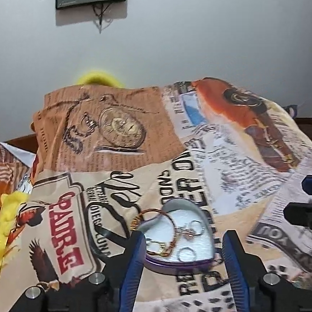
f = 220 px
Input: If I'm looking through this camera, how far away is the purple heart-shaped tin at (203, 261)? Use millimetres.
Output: about 222 mm
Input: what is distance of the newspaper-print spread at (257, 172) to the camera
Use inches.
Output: about 13.9 in
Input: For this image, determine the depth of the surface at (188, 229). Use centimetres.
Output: about 26.4 cm
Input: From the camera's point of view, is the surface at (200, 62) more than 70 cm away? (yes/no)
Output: yes
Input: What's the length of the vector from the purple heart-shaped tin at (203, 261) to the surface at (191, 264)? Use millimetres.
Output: about 14 mm
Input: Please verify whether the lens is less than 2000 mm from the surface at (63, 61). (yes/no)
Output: yes
